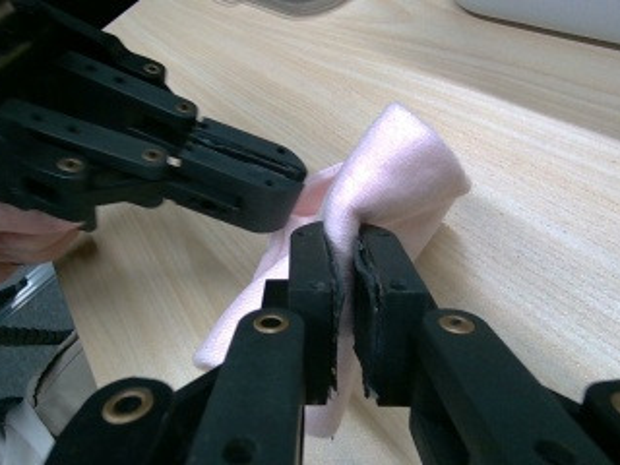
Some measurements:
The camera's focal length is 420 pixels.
Question: What distance is the point at (562, 338) from the camera at? Tell me briefly.
Answer: Approximately 0.125 m.

Question: How far is the point at (320, 115) to the pink cloth at (398, 165)? Tell me briefly.
Answer: That's roughly 0.137 m.

Question: Is it more than 0.2 m from the camera to the pink cloth at (398, 165)? Reply YES or NO.
Answer: NO

Question: Which one's nearer, the point at (217, 93) or the point at (320, 115)? Tell me briefly.
Answer: the point at (320, 115)

Question: I'm trying to figure out how much farther back the point at (535, 82) is than the point at (601, 171). Any idea? Tell me briefly.
Answer: Just about 0.031 m.

